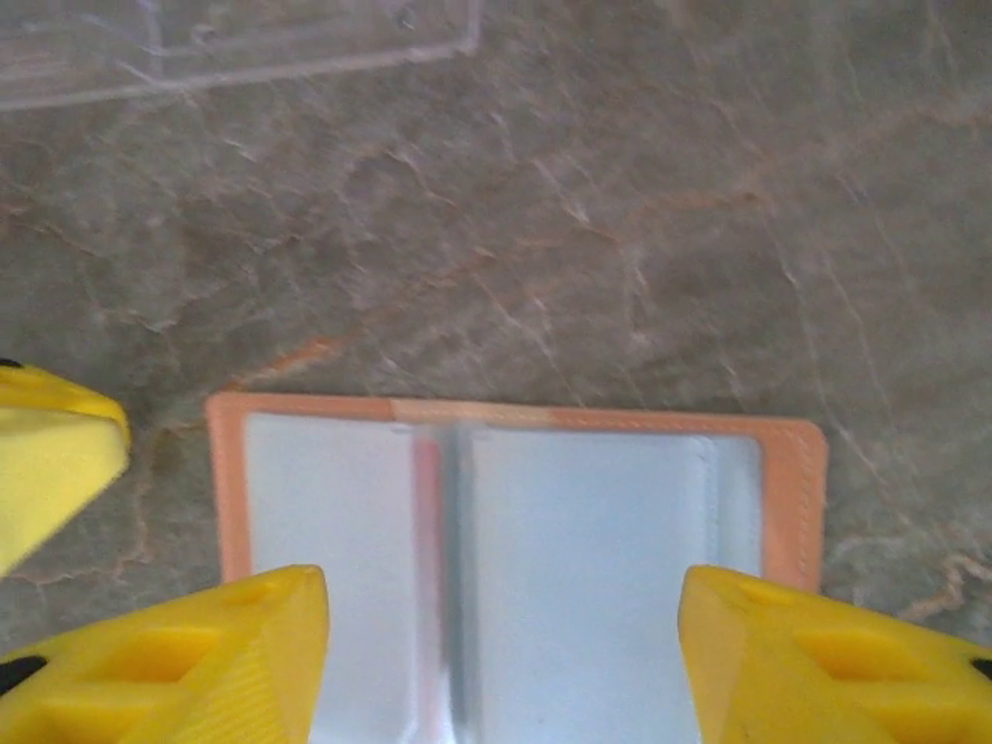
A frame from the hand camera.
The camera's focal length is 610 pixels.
**Question:** Measure how far the holder seen at 605,513 is from the gripper's fingertips. Give it in centimeters. Tell me briefly.
**Answer:** It measures 5.7 cm.

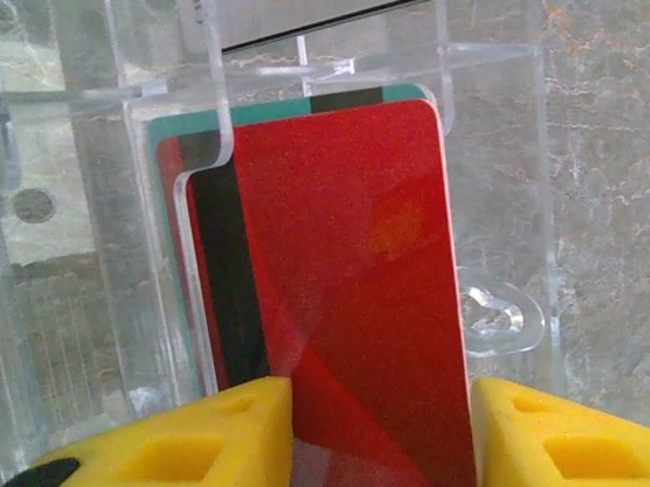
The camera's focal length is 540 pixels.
**Question:** Measure how far the red card seen at 344,275 is from the gripper's fingertips. Give it in centimeters. Tell me briefly.
**Answer:** It measures 2.6 cm.

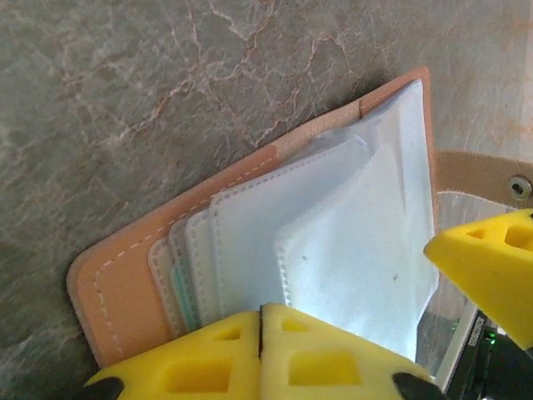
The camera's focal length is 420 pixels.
**Question:** Measure how far the card holder seen at 125,283 is from the gripper's fingertips. Give it in centimeters. Tell me briefly.
**Answer:** It measures 3.4 cm.

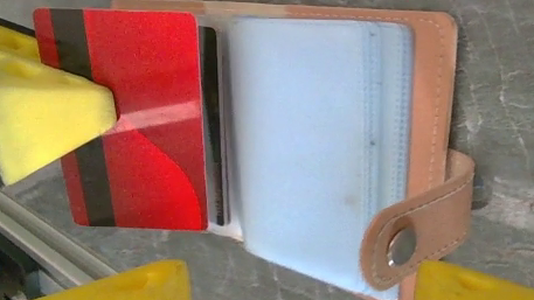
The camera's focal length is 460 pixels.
**Question:** Measure how far the card holder seen at 443,68 is from the gripper's fingertips. Give it in centimeters. Tell me briefly.
**Answer:** It measures 7.2 cm.

